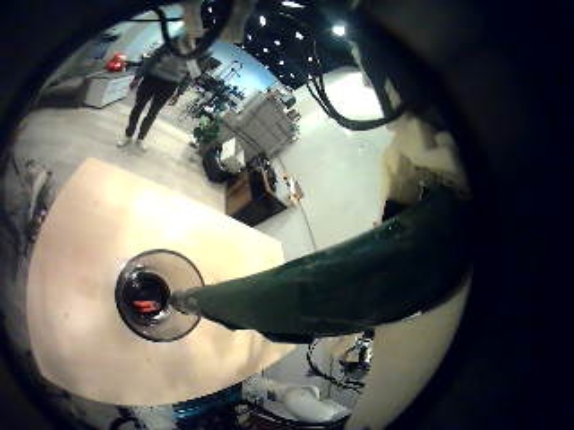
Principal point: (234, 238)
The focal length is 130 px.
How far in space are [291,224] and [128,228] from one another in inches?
60.47

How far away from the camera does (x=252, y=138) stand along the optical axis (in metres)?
1.770

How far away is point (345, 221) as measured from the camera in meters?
1.038

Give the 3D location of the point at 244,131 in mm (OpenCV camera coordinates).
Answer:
(165, -1613, 1680)

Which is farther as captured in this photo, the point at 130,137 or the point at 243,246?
the point at 130,137

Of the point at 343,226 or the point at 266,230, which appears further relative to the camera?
the point at 266,230

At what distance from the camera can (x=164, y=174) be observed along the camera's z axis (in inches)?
53.85

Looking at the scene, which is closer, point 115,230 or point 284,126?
point 115,230

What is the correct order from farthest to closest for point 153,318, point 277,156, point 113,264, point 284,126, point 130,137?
point 277,156 → point 284,126 → point 130,137 → point 113,264 → point 153,318

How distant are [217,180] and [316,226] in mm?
1510

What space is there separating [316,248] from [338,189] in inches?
27.20

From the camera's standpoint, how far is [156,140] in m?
1.432

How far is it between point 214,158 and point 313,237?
1616 millimetres

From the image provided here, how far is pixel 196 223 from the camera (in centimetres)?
52.7

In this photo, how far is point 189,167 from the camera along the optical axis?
67.22 inches

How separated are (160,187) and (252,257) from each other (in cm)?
53.7

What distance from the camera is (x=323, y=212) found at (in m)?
1.231

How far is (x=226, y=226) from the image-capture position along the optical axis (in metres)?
0.646

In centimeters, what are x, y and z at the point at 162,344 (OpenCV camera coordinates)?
(-19.7, 29.4, 27.8)

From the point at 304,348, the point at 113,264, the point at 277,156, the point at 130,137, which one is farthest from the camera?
the point at 277,156

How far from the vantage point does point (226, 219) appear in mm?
667

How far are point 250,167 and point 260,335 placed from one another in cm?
198.9

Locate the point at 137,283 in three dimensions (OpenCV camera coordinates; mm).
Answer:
(-218, 103, 253)
